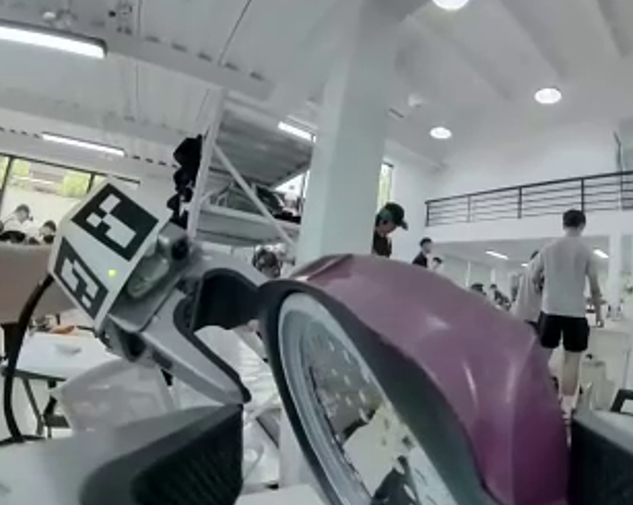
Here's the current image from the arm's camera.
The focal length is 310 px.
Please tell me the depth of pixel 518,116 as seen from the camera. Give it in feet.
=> 18.5ft.
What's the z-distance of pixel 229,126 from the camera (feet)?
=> 4.6ft.
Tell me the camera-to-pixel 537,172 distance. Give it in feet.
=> 17.2ft.
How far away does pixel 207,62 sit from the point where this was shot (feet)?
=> 8.1ft.
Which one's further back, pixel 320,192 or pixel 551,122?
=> Pixel 551,122.
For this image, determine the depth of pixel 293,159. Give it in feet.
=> 5.8ft.
